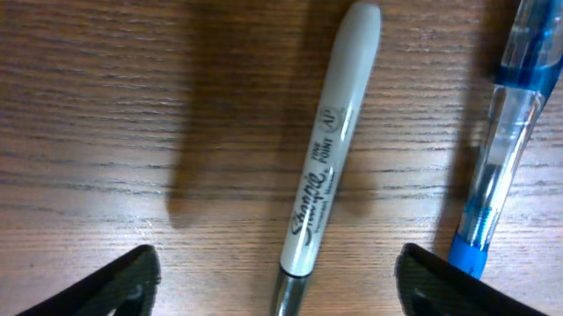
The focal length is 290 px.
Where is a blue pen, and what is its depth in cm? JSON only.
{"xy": [530, 65], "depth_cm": 7.1}
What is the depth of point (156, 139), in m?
0.089
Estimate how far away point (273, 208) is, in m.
0.102
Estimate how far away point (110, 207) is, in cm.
10.0
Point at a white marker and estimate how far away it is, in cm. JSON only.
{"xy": [356, 42], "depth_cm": 7.0}
